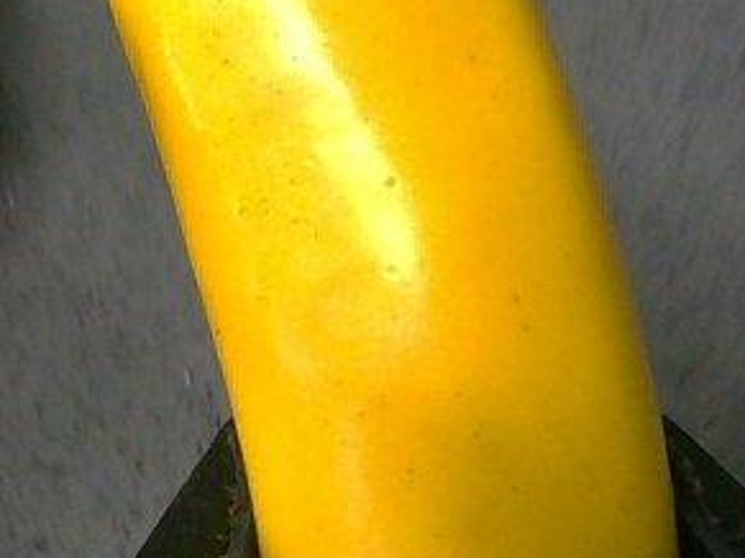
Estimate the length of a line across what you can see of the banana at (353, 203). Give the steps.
Actual size ≈ 3.2 cm
Edge pixels: (188, 240), (586, 153)
Size in the image = √((586 - 188)² + (240 - 153)²) = 407 px
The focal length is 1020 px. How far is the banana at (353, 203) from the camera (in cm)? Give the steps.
Depth = focal length · actual size / size in the image = 1020 · 3.2 / 407 = 8.0 cm
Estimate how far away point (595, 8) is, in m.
0.30
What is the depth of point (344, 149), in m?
0.07
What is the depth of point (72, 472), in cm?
24.8
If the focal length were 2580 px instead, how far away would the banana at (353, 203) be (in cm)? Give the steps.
Depth = focal length · actual size / size in the image = 2580 · 3.2 / 407 = 20.3 cm
